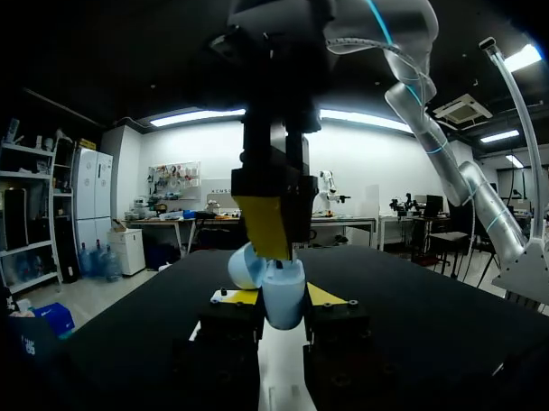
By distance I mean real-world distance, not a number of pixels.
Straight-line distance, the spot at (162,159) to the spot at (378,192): 3.8 metres.
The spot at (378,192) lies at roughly 2.6 metres from the camera.
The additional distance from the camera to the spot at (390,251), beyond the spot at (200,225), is 0.4 metres.
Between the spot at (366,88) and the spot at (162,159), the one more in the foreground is the spot at (366,88).
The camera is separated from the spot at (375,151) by 3.1 metres.
